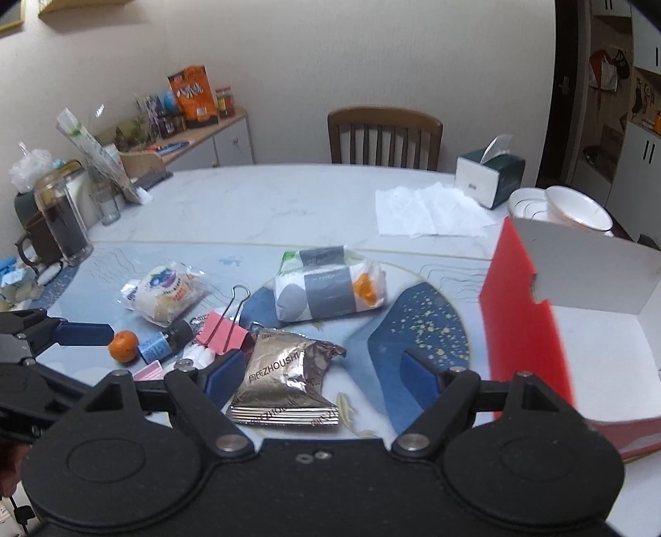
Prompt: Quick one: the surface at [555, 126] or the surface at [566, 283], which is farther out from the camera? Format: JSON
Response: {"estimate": "surface at [555, 126]"}

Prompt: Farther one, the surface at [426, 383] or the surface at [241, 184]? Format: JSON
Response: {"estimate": "surface at [241, 184]"}

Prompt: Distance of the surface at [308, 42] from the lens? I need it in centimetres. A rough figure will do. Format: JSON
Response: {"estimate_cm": 91}

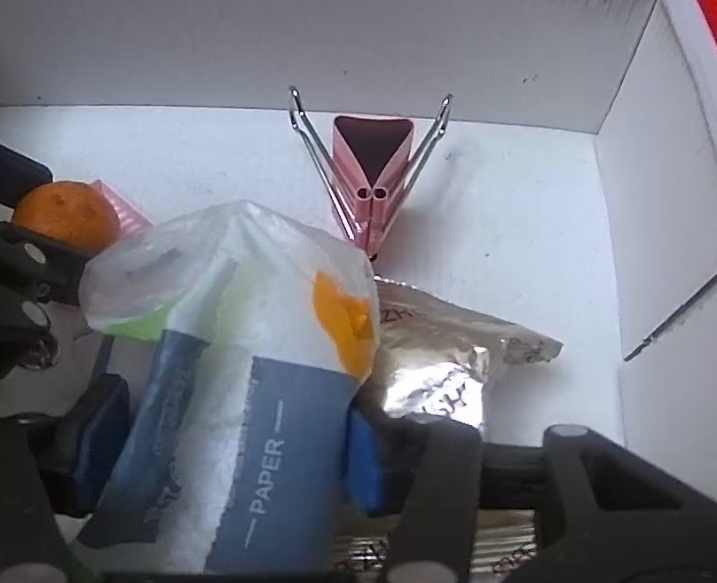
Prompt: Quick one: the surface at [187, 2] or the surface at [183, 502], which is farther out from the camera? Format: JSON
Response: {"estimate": "surface at [187, 2]"}

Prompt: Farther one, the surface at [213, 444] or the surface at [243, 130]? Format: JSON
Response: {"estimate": "surface at [243, 130]"}

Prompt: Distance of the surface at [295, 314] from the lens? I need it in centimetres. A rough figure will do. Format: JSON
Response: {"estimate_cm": 12}

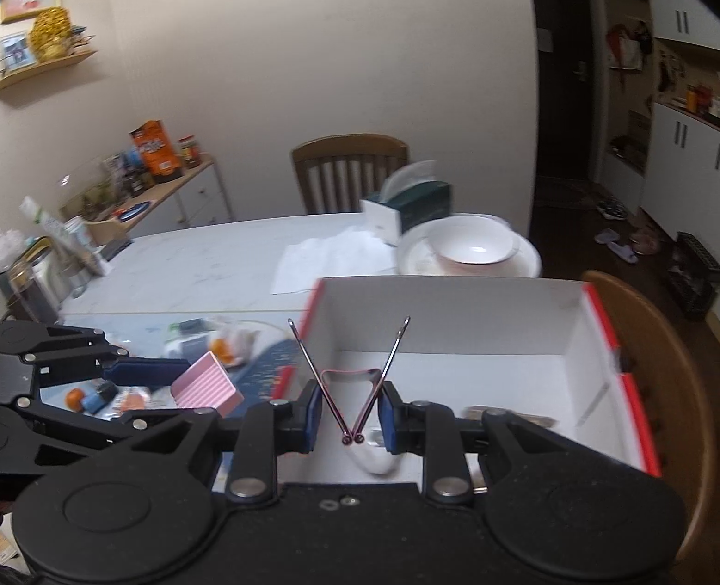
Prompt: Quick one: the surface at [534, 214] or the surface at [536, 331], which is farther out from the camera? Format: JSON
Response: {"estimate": "surface at [534, 214]"}

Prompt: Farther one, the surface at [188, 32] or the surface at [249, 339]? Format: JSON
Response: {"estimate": "surface at [188, 32]"}

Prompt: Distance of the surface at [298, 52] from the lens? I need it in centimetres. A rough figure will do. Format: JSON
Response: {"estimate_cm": 99}

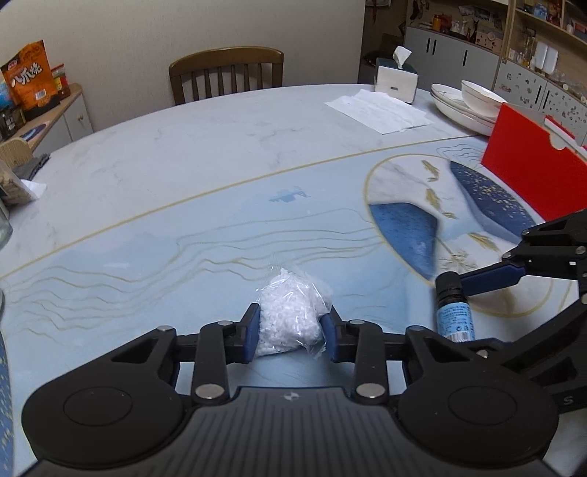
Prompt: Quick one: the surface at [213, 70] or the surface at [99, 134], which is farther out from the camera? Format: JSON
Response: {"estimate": "surface at [213, 70]"}

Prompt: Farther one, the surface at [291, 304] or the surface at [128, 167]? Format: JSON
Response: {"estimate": "surface at [128, 167]"}

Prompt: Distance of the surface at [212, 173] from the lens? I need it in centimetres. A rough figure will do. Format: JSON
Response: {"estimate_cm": 28}

